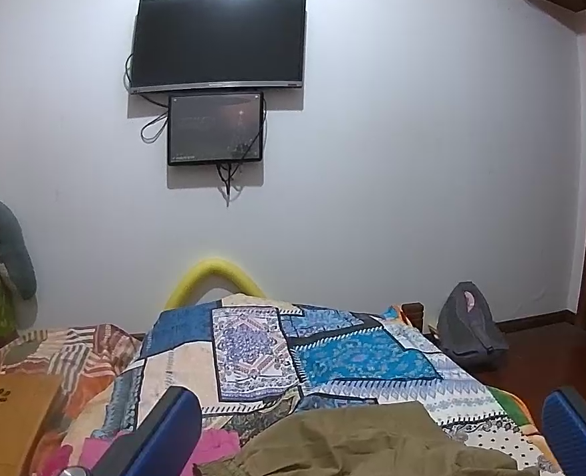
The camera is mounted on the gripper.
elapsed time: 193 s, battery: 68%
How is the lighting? The room is dimly lit, with a soft, slightly grainy look.
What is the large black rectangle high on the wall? It is a flat-screen TV.
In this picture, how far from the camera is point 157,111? roughly 1.66m
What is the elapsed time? The elapsed time is 193 s.
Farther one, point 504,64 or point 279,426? point 504,64
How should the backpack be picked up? By its top handle or strap.
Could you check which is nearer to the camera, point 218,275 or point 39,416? point 39,416
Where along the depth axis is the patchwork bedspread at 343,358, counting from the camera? roughly 0.82m
